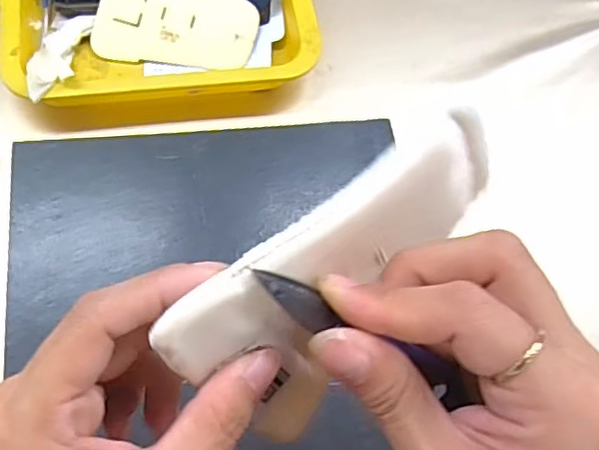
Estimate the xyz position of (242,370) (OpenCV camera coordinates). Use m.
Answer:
(-0.019, 0.045, 0.185)

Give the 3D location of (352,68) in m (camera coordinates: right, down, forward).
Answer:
(0.044, -0.137, 0.537)

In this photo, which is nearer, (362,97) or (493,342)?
(493,342)

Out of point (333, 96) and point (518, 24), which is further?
point (518, 24)

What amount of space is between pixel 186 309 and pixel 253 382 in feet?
0.12

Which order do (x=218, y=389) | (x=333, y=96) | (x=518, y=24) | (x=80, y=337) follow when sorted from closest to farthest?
(x=80, y=337) < (x=218, y=389) < (x=333, y=96) < (x=518, y=24)

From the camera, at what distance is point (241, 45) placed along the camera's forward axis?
50.7 cm

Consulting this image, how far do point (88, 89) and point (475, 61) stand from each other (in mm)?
340

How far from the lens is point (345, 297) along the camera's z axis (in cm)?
18.3

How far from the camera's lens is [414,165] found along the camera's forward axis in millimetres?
197

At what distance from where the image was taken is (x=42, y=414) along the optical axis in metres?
0.15

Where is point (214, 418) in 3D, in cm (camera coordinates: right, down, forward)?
(-2.6, 5.8, 17.6)

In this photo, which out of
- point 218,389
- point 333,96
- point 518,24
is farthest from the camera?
point 518,24

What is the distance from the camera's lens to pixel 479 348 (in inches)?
6.71

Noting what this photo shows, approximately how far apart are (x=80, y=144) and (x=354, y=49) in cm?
25.8

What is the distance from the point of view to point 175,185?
0.44 meters

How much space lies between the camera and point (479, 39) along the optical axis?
570 mm

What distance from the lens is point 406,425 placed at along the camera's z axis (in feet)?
0.59

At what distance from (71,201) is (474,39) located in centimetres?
38.5

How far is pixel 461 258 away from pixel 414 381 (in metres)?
0.04

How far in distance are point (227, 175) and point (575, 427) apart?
315mm

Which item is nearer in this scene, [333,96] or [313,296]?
[313,296]

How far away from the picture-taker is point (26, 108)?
46.6 centimetres
